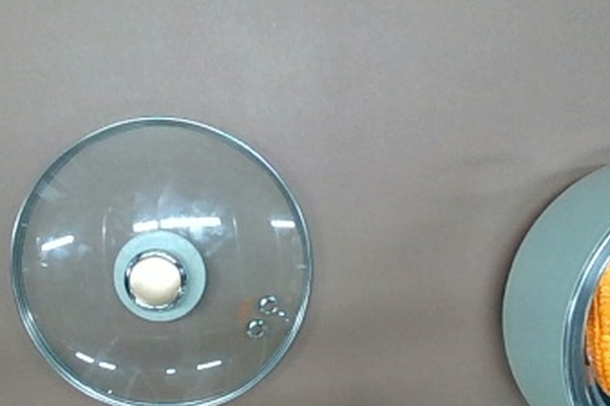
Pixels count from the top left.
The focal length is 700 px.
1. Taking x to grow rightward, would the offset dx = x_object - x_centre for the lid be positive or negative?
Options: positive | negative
negative
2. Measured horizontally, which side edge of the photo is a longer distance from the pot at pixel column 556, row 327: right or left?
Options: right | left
left
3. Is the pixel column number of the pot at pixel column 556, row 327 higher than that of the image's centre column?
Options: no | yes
yes
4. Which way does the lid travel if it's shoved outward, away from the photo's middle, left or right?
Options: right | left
left
